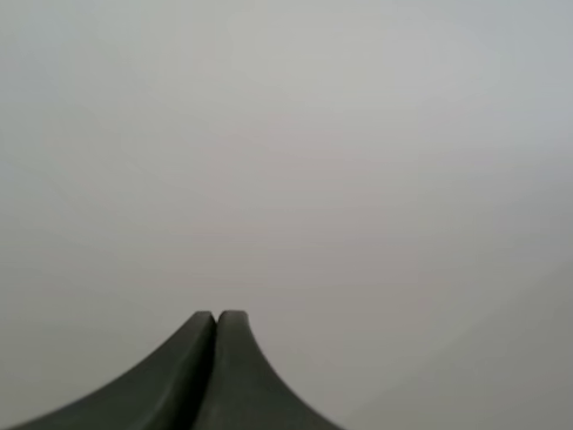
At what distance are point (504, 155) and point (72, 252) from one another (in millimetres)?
341

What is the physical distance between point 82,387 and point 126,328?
56 millimetres

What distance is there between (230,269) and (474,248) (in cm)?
19.7

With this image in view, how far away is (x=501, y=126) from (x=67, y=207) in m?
0.336

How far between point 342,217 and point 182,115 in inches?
5.65

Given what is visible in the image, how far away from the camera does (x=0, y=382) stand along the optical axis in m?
0.336

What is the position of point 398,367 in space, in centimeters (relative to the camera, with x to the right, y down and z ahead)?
(9.0, 12.3, 37.2)

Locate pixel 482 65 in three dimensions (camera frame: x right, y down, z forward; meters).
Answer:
(0.149, -0.114, 0.348)

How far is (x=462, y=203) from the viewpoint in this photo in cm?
36.6

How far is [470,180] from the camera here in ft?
1.189

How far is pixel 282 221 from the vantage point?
1.146 feet

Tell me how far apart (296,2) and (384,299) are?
23.9cm

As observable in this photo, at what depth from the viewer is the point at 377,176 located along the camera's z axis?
0.354 metres

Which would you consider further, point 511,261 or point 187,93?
point 511,261

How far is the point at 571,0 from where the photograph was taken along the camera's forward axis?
0.347 meters

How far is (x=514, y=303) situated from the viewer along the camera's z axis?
37.7cm

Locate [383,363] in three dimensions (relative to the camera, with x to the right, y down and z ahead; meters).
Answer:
(0.078, 0.120, 0.371)

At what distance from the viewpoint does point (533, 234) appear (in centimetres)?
37.4

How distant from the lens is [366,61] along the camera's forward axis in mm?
341

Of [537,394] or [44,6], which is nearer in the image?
[44,6]
